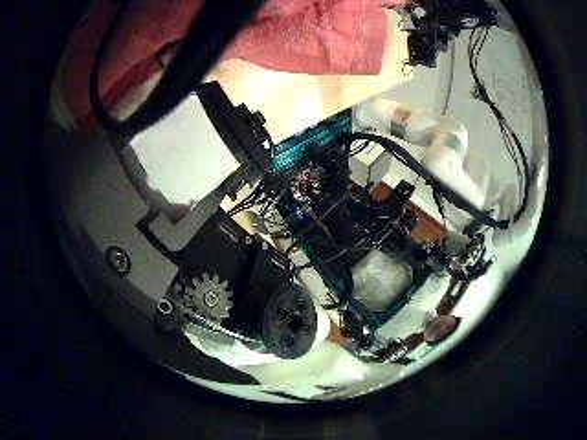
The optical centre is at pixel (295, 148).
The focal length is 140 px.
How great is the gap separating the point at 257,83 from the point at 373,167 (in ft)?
3.776

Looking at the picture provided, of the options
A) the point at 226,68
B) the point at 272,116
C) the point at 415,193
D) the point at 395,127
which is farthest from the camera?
the point at 415,193

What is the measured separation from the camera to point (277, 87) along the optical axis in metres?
0.214

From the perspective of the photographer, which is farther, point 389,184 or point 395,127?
point 389,184

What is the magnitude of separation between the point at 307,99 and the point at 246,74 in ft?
0.391

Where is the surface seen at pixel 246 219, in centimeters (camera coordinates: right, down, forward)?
(-7.2, 10.4, 18.4)

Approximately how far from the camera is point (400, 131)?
0.299m

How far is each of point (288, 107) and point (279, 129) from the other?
0.043 metres

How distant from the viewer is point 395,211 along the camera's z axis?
17.9cm

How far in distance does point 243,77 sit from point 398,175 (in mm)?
1812

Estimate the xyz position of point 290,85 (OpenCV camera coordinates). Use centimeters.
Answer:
(-0.8, -10.7, 22.3)

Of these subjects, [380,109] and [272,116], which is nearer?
[272,116]

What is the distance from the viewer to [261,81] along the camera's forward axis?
0.196m

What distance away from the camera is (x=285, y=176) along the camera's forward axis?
381mm

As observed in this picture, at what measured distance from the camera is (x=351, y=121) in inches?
16.48

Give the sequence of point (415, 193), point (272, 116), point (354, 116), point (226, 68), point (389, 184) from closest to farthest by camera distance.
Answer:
point (226, 68)
point (272, 116)
point (354, 116)
point (415, 193)
point (389, 184)

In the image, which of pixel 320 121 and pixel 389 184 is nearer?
pixel 320 121

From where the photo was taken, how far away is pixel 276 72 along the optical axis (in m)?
0.200

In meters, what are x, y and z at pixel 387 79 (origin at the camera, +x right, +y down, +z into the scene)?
(0.295, -0.220, 0.363)

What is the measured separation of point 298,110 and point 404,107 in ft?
0.945

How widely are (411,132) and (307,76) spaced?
11.07 inches

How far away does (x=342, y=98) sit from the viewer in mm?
297

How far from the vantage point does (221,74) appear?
0.161m
